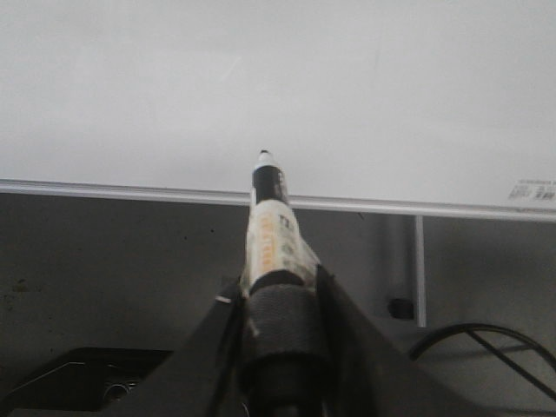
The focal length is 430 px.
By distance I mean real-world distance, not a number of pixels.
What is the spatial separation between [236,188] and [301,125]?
0.320 ft

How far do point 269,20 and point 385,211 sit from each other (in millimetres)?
217

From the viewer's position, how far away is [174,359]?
7.5 cm

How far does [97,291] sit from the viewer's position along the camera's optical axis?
1.046 m

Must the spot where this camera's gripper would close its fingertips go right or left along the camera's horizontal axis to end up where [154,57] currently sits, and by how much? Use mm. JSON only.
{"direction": "left", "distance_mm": 90}

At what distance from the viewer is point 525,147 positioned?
0.355 m

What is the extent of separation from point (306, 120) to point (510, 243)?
0.955 metres

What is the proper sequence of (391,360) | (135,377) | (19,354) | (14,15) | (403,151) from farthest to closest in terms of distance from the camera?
(19,354), (135,377), (403,151), (14,15), (391,360)

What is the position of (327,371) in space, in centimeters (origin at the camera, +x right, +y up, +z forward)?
(0.9, -2.9, 7.2)

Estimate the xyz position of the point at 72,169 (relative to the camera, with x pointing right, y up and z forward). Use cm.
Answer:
(-18.7, 2.6, 39.7)

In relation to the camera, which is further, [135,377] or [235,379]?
[135,377]

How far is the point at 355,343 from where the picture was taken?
78 millimetres

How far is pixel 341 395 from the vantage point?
6.5cm

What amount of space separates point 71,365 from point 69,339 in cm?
12.1

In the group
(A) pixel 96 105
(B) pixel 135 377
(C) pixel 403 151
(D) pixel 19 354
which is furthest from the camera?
(D) pixel 19 354

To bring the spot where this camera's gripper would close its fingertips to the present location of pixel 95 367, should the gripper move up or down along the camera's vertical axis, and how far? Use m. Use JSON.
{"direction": "down", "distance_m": 0.322}

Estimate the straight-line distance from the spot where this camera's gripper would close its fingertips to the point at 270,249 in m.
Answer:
0.018

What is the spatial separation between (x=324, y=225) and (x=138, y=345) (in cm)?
53.5

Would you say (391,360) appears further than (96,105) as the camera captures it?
No

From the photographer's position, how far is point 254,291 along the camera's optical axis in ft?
0.341

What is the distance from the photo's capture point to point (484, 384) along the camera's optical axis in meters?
1.004

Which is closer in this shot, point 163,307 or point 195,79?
point 195,79

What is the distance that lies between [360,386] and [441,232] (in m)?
1.099

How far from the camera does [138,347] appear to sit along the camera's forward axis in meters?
1.018

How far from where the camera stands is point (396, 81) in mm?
314

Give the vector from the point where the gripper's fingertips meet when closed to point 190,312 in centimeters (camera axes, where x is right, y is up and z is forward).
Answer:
(-20.8, -24.4, 92.3)

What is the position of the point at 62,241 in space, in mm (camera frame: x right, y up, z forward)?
(-530, -106, 1072)
